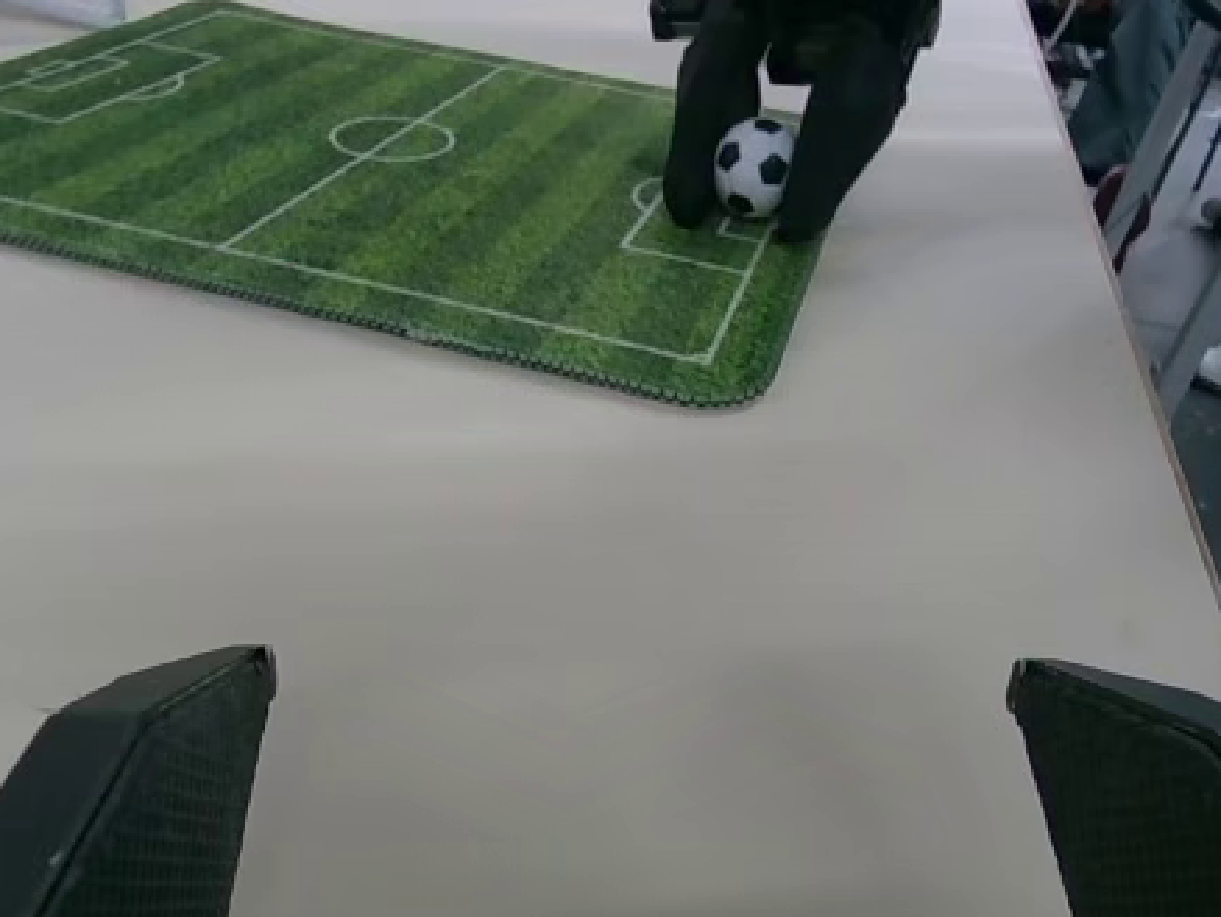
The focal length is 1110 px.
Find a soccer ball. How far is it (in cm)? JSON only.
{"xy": [754, 157], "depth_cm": 24.9}
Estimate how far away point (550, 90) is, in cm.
32.9
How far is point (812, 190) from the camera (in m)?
0.245
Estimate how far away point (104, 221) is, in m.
0.224
